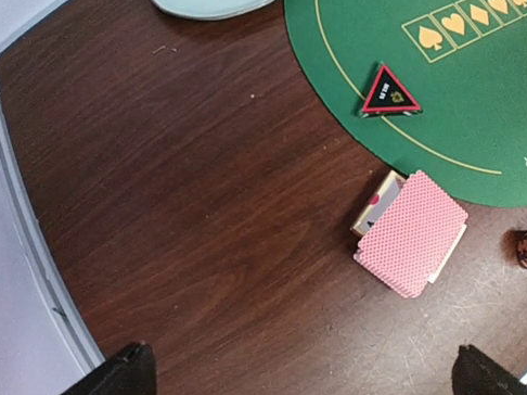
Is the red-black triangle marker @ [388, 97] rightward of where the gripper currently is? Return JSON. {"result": true}
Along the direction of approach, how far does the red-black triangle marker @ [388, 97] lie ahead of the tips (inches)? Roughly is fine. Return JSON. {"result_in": 12}
